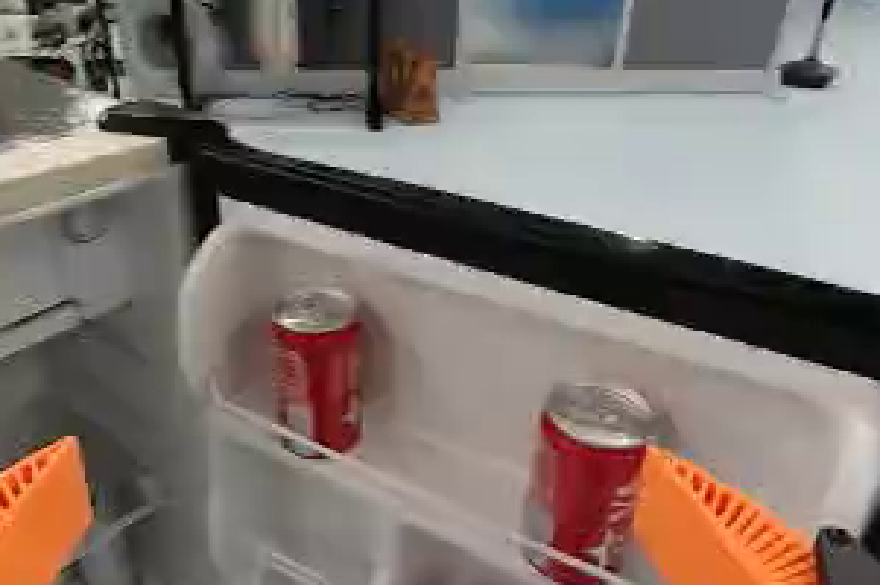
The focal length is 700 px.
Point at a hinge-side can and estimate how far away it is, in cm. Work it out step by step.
Location: (314, 370)
Endpoints: (315, 291), (315, 440)
Span in pixels = 440 - 291 = 149 px
True span ~ 9.5 cm
Distance = focal length * true span / span in pixels = 700 * 9.5 / 149 = 44.6 cm
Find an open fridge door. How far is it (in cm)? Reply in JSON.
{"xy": [577, 264], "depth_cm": 35.6}
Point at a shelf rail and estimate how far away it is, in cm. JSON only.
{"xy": [399, 492], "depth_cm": 42.9}
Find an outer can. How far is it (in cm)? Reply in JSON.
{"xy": [589, 481], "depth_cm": 35.2}
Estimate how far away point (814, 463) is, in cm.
32.5
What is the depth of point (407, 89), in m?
3.31
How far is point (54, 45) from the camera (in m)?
2.83
